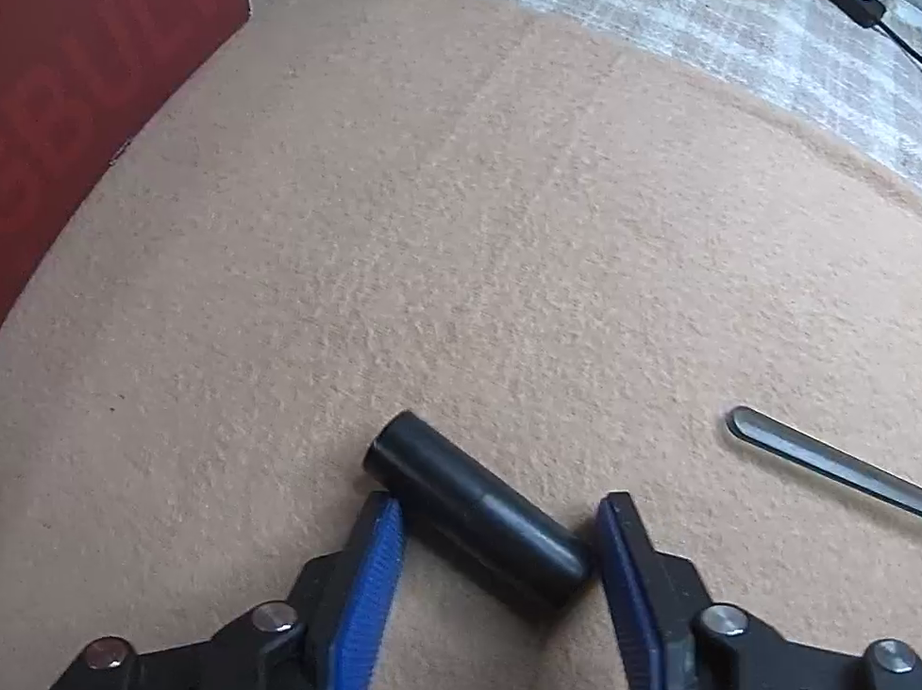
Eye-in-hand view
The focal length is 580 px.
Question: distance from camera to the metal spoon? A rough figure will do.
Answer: 125 mm

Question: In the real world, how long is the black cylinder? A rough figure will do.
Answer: 54 mm

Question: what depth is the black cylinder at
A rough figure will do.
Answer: 114 mm

